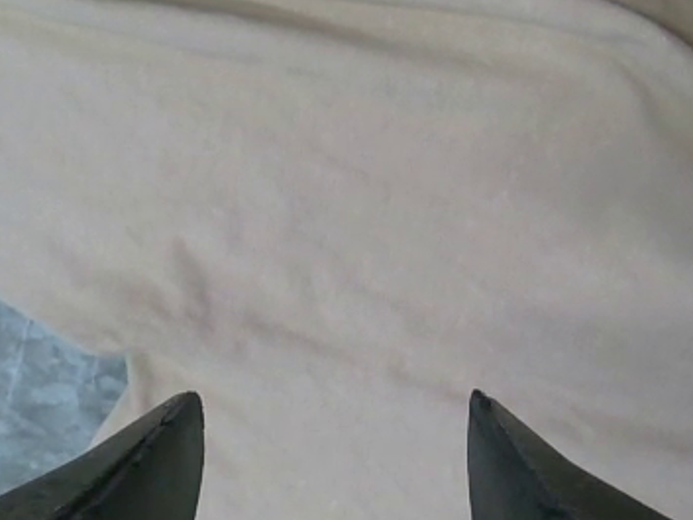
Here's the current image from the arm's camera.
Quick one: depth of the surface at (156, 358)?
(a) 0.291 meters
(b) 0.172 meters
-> (a) 0.291 meters
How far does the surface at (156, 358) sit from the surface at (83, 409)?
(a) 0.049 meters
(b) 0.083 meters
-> (a) 0.049 meters
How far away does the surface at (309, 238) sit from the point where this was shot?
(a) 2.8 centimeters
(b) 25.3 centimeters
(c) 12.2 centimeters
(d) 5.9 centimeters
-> (b) 25.3 centimeters
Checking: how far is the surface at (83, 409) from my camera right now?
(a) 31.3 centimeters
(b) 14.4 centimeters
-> (a) 31.3 centimeters
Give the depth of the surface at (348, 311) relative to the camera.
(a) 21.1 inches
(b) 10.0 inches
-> (b) 10.0 inches
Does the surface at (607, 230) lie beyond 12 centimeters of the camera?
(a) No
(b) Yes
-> (b) Yes
